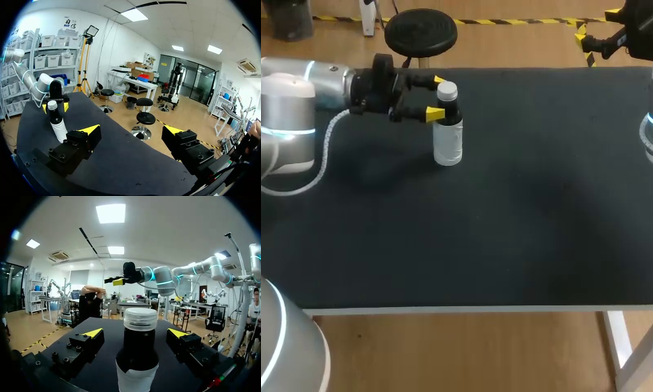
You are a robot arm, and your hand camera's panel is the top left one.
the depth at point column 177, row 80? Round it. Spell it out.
two hundred eighty-three centimetres
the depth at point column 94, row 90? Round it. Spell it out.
two hundred sixty-seven centimetres
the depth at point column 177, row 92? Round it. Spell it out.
two hundred eighty-nine centimetres
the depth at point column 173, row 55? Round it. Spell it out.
four hundred sixty-five centimetres
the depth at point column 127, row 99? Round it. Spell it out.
two hundred twenty-seven centimetres
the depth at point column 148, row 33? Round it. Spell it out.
two hundred seventy-eight centimetres
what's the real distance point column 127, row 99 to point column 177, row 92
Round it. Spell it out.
one hundred ninety-three centimetres
